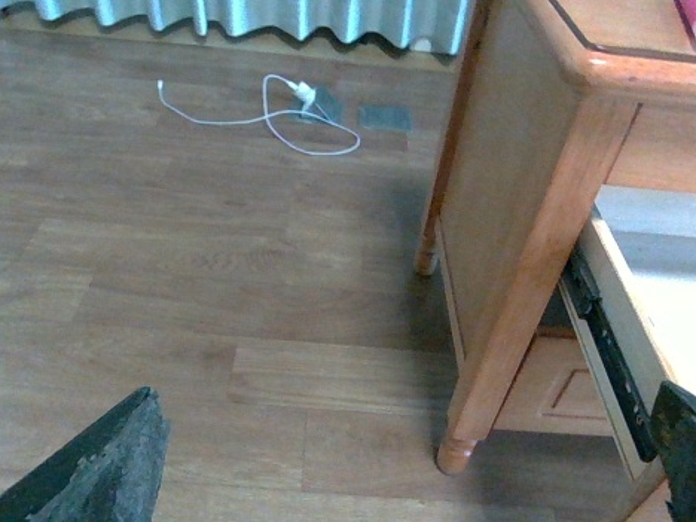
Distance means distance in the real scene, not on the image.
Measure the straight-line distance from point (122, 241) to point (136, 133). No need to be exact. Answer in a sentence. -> It's about 0.34 m.
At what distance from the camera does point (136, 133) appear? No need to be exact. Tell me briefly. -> Estimated at 1.20 m.
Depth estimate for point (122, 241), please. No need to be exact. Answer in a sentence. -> Its depth is about 0.95 m.
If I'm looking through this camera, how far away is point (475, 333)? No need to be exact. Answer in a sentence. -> Point (475, 333) sits about 0.56 m away.
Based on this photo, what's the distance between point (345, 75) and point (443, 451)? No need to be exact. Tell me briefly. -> Just about 1.08 m.
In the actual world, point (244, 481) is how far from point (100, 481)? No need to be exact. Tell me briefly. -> Just about 0.63 m.
